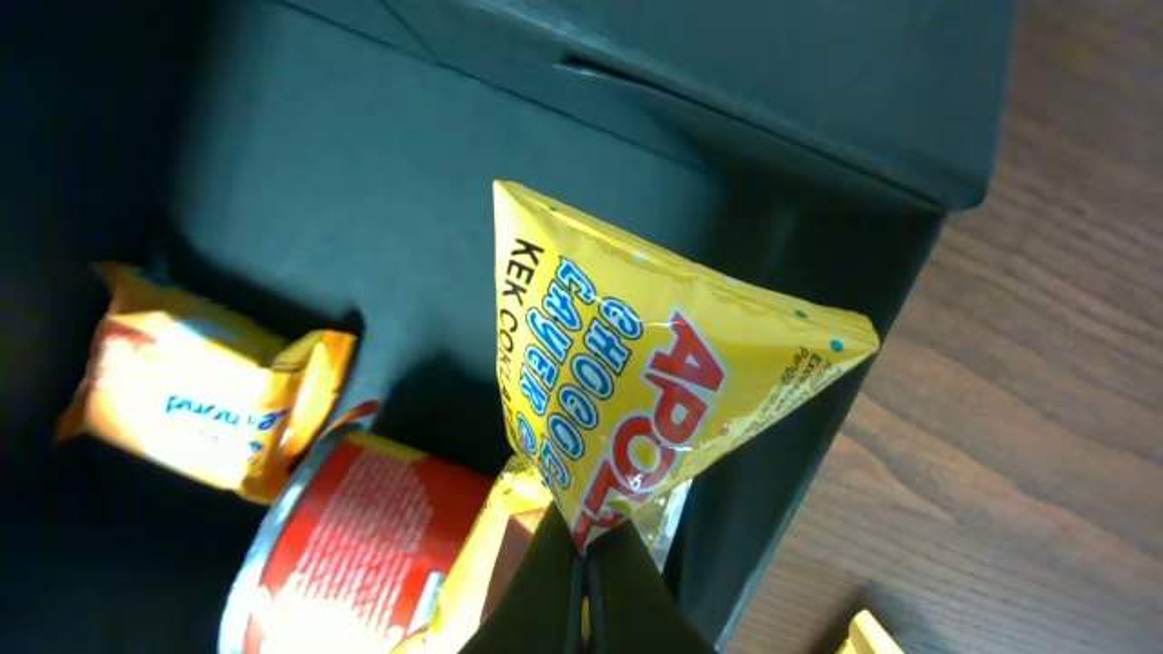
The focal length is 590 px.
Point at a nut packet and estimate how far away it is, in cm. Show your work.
Pixel: (208, 396)
Endpoints: (174, 470), (223, 310)
Size in pixels = sqrt((223 - 174)^2 + (470 - 310)^2) = 167 px
True size ≈ 5.1 cm
Distance = focal length * true size / size in pixels = 590 * 5.1 / 167 = 18.0 cm
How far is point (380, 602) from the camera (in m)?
0.139
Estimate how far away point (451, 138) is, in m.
0.183
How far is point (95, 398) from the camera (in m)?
0.176
